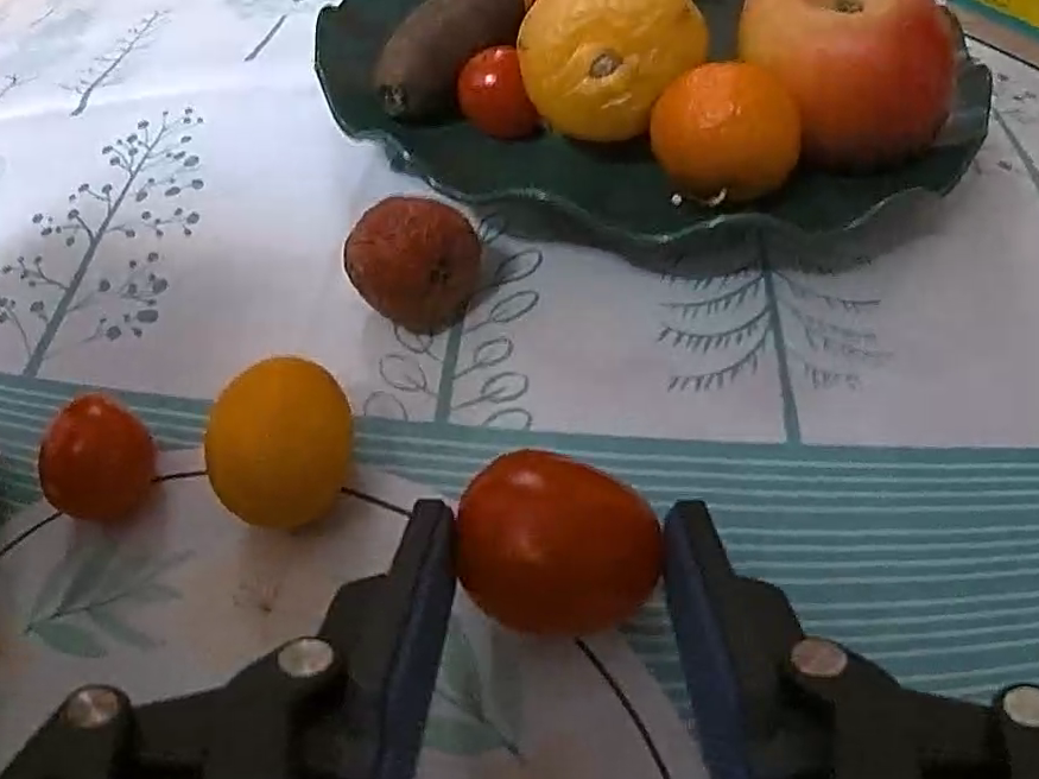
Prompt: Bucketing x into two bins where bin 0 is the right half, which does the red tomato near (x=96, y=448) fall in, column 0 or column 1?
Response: Column 1

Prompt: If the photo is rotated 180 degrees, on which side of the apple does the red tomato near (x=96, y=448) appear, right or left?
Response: Right

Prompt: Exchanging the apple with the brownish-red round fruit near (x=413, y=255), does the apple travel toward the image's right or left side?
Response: Left

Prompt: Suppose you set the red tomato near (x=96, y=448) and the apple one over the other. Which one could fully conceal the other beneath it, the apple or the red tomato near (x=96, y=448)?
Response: The apple

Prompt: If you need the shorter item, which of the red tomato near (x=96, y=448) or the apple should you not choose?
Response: The apple

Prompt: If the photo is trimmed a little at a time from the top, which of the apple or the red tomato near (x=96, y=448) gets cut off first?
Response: The apple

